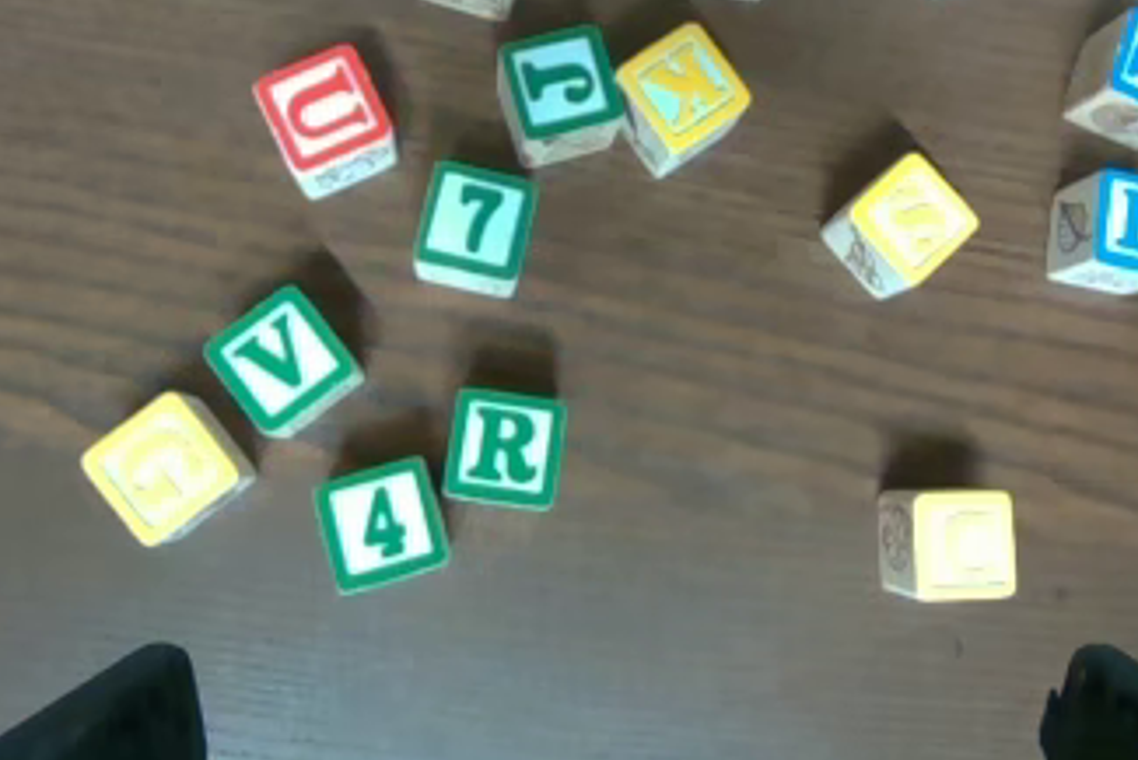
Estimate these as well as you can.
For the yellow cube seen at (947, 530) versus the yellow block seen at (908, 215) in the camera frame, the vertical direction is down.
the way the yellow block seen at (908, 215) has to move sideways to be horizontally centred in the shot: left.
